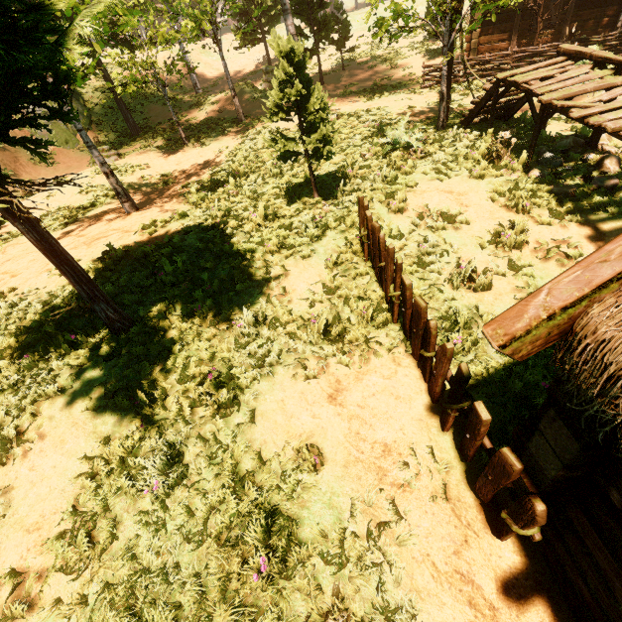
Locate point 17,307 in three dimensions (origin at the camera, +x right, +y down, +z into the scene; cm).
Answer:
(-620, -8, 673)

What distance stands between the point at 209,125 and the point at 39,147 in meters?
16.6

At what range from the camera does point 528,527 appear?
271 cm

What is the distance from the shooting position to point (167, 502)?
4.00 metres

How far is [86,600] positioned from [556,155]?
11.8 m

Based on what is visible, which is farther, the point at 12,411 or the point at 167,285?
the point at 167,285

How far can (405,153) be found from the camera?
9.55 meters

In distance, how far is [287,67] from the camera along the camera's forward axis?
6632mm

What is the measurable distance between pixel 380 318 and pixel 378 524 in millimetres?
3045

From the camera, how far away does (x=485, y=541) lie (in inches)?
144

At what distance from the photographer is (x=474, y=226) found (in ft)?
22.7

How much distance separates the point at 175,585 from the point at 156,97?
29.2 m

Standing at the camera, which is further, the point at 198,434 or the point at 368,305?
the point at 368,305

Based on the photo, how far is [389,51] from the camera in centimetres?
2404

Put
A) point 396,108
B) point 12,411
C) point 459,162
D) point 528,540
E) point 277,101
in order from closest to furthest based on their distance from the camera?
point 528,540 → point 12,411 → point 277,101 → point 459,162 → point 396,108

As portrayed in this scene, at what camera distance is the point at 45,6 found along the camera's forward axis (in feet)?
8.90

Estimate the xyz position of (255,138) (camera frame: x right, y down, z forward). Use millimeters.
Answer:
(-2649, -8231, 15142)

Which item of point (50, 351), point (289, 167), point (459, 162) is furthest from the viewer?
point (289, 167)

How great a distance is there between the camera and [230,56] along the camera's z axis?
3444 cm

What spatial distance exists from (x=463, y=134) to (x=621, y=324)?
984 centimetres

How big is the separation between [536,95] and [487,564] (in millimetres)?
8761

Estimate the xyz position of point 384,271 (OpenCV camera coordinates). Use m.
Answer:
(1.34, -0.72, 5.77)

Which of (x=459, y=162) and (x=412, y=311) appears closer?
(x=412, y=311)
